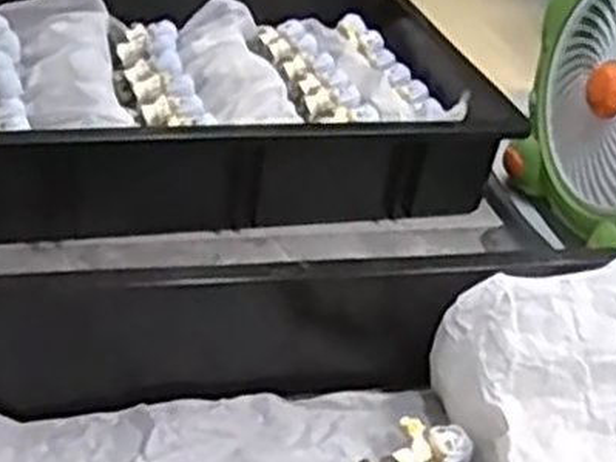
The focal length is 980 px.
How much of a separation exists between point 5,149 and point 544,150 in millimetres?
390

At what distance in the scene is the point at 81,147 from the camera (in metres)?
0.62

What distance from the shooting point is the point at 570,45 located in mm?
736

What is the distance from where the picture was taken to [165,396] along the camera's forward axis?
533 millimetres

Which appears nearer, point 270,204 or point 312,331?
point 312,331

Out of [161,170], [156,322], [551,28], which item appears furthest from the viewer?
[551,28]

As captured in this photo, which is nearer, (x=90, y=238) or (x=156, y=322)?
(x=156, y=322)

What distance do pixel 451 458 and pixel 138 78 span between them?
422mm

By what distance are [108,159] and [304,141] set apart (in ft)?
0.42

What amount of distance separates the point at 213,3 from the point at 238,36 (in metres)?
0.06

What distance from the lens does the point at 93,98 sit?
0.70m

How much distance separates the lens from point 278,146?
654mm

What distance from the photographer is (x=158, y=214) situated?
0.67m

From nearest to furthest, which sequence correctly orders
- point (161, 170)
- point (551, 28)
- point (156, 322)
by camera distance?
1. point (156, 322)
2. point (161, 170)
3. point (551, 28)

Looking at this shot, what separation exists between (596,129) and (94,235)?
357 mm

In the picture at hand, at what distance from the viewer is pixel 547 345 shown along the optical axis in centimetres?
50.5

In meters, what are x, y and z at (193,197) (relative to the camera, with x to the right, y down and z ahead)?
(-0.077, -0.023, 0.668)

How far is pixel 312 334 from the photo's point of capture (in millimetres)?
596

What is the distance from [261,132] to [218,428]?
0.21 metres

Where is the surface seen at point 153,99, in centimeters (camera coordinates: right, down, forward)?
(-11.7, -10.0, 75.3)

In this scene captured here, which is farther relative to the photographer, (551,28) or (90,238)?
(551,28)

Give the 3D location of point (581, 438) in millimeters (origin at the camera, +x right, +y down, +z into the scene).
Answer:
(138, 105, 490)

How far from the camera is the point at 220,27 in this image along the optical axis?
0.83 meters
